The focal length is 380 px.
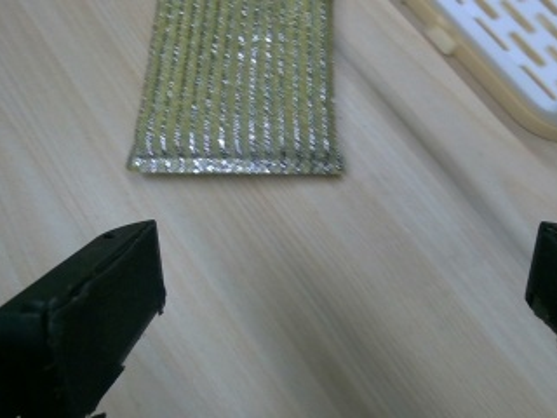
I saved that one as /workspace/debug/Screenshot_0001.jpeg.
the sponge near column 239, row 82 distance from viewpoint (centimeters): 19
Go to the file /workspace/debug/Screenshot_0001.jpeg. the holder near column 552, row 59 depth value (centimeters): 17
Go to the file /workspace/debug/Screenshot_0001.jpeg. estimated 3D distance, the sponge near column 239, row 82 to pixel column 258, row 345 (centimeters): 12
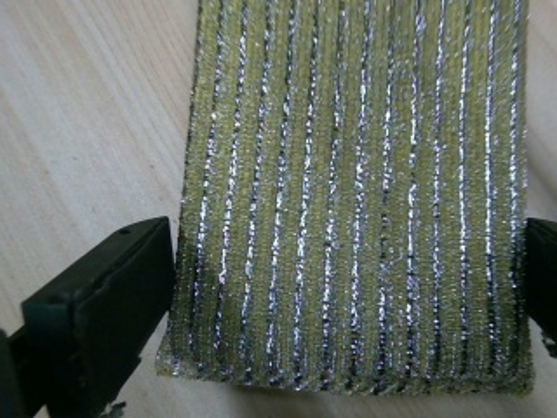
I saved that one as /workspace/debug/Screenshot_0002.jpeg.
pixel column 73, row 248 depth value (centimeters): 11
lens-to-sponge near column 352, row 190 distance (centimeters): 9
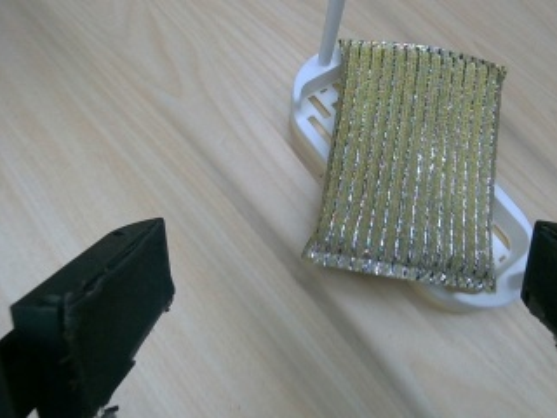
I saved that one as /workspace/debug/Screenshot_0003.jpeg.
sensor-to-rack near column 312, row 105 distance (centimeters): 22
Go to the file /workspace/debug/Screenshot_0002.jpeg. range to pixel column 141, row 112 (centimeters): 12
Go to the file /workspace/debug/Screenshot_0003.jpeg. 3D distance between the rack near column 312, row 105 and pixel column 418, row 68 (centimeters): 6
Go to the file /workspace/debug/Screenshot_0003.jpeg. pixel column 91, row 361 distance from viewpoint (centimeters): 7
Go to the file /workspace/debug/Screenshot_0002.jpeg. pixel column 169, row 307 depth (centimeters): 9
